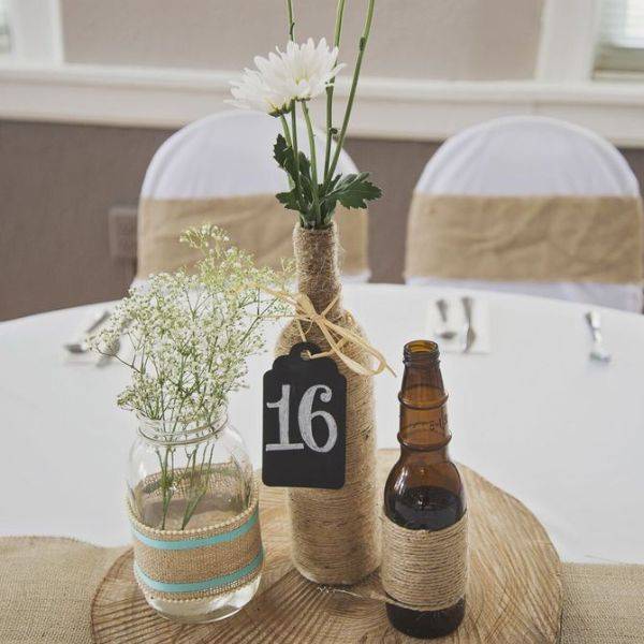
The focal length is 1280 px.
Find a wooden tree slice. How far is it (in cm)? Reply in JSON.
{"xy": [362, 617], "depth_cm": 105.9}
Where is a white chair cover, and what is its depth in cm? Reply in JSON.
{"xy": [532, 176], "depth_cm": 195.7}
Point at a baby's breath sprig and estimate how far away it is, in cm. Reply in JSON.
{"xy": [193, 348], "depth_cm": 96.8}
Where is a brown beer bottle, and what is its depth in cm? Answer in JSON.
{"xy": [423, 478], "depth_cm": 101.8}
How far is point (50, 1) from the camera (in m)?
2.56
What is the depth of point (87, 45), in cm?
257.3
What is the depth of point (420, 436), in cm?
101.4
